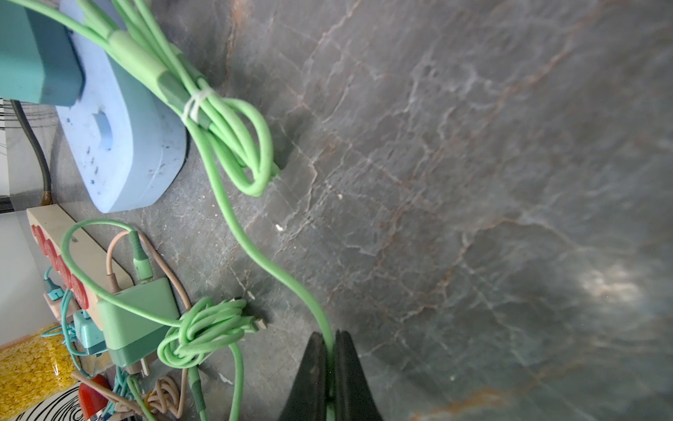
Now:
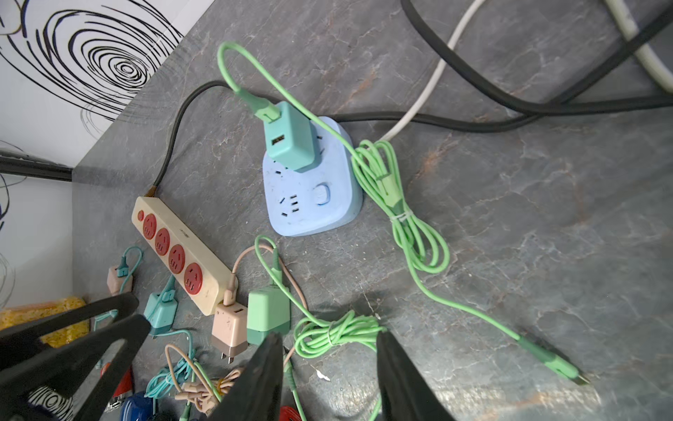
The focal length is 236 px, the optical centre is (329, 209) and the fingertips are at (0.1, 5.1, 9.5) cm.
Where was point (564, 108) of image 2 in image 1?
out of view
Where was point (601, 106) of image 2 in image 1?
out of view
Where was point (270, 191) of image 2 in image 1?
[74, 153]
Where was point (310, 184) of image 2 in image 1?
[90, 119]
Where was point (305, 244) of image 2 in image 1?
[162, 215]
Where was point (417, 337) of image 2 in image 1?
[299, 317]
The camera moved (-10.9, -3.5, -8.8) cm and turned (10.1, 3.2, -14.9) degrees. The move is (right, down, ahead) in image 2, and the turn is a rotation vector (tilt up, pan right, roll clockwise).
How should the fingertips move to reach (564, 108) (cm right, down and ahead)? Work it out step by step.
Same point in image 1: out of view, so can't triangulate
Depth ≈ 14.9 cm
Right of the camera ≈ 14.9 cm
Down from the camera ≈ -5.9 cm
From the fingertips = (right, down, depth) − fingertips = (14.9, -5.9, 14.9) − (0.1, 5.1, 9.5) = (14.8, -11.0, 5.4) cm
Between the fingers? no
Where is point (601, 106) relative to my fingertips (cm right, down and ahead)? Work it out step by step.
Same point in image 1: out of view, so can't triangulate
Depth ≈ 14.1 cm
Right of the camera ≈ 16.3 cm
Down from the camera ≈ -5.7 cm
From the fingertips = (right, down, depth) − fingertips = (16.3, -5.7, 14.1) − (0.1, 5.1, 9.5) = (16.2, -10.8, 4.6) cm
Between the fingers? no
